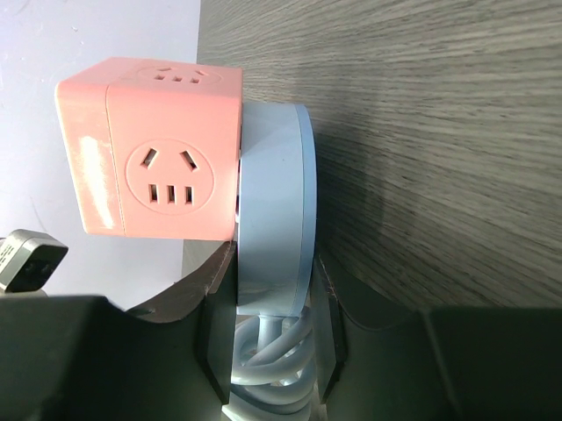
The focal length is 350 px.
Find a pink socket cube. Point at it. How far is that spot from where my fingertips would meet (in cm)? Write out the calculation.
Where the fingertips would meet: at (275, 251), depth: about 14.9 cm
Pink socket cube: at (151, 126), depth: about 11.1 cm
Ahead = object depth - fingertip depth = 11.1 - 14.9 = -3.8 cm
Right of the fingertips: about -3.9 cm
Down from the fingertips: about -4.5 cm
Straight-line distance = sqrt(ahead^2 + right^2 + down^2) = sqrt((-3.8)^2 + (-3.9)^2 + (-4.5)^2) = 7.1 cm
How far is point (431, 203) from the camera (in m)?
0.113
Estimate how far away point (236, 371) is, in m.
0.133
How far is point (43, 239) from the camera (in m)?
0.260
